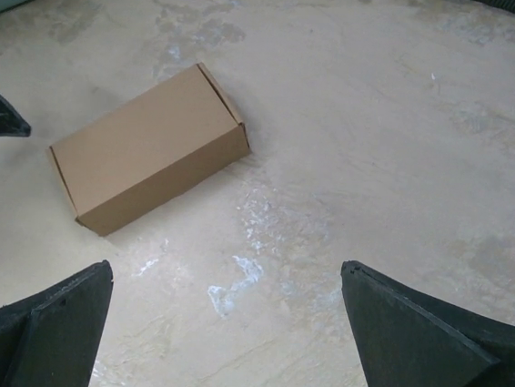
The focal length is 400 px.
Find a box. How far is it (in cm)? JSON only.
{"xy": [129, 162], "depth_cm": 37.6}
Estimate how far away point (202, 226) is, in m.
0.395
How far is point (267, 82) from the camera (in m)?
0.448
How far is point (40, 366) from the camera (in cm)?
9.1
